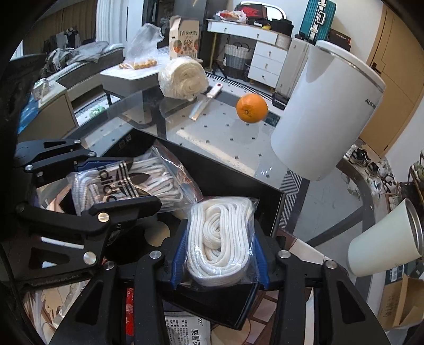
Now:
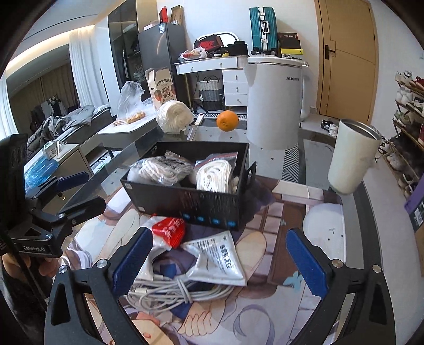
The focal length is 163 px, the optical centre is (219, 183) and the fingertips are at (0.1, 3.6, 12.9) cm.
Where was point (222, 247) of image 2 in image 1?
[194, 333]
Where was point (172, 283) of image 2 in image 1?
out of view
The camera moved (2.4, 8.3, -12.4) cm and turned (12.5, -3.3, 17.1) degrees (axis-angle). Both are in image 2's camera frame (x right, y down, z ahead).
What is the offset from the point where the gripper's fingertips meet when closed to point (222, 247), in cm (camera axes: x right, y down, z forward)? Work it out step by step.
Match in image 1: (194, 333)
Lens distortion: too large to triangulate
Depth by eye ≈ 19.5 cm
Right of the camera ≈ 0.3 cm
Down from the camera ≈ 8.1 cm
From the fingertips = (right, down, depth) - fingertips = (0.3, 8.1, 19.5) - (0.1, 3.6, 12.9) = (0.2, 4.5, 6.6) cm
Between the fingers? no
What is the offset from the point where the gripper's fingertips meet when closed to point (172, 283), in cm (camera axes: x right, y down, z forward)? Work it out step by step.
Match in image 1: out of view, so can't triangulate
Depth by eye ≈ 14.9 cm
Right of the camera ≈ -5.1 cm
Down from the camera ≈ 10.8 cm
From the fingertips = (right, down, depth) - fingertips = (-5.1, 10.8, 14.9) - (0.1, 3.6, 12.9) = (-5.2, 7.2, 2.0) cm
Between the fingers? no
